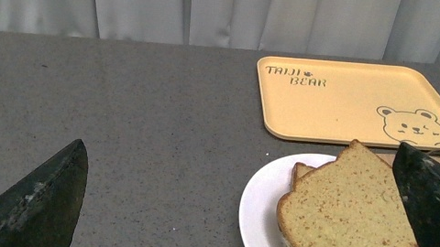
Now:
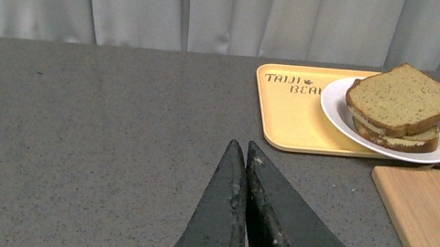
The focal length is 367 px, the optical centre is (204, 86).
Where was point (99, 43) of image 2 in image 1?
[102, 37]
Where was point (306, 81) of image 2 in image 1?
[306, 73]
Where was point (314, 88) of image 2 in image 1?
[314, 79]
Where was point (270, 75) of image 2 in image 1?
[271, 67]
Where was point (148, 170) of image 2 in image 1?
[151, 158]
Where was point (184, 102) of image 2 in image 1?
[186, 94]
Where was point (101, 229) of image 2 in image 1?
[106, 213]
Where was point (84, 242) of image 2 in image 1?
[91, 225]
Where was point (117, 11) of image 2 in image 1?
[120, 5]
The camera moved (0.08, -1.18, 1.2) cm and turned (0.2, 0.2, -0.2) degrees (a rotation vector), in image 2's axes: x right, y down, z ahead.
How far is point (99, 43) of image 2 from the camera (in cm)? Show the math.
Same point in image 1: (102, 37)
Lens distortion: small
Corrected for the turn = (102, 37) rotated by (-0.2, -0.2, 0.2) degrees = (101, 38)
Disparity in y = 38 - 43 = -5 px, too small to triangulate
Depth by eye ~ 75.0 cm
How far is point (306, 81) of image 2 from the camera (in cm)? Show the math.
Same point in image 1: (306, 73)
Lens distortion: small
Corrected for the turn = (306, 73) rotated by (-0.2, -0.2, 0.2) degrees = (305, 75)
Disparity in y = 75 - 81 = -6 px, too small to triangulate
Depth by eye ~ 66.7 cm
